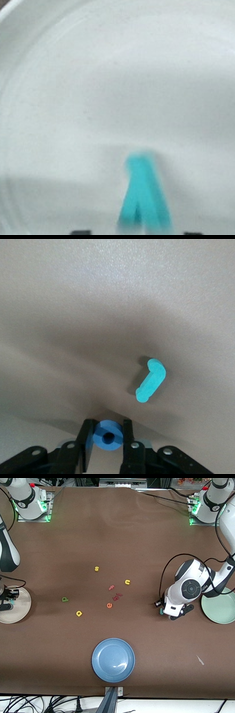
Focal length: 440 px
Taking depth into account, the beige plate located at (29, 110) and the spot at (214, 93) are 8.3 cm apart.
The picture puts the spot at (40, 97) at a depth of 19.7 cm.
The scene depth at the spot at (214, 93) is 19.7 cm.
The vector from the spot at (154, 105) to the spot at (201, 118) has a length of 2.2 cm.
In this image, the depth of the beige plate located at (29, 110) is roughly 19.8 cm.
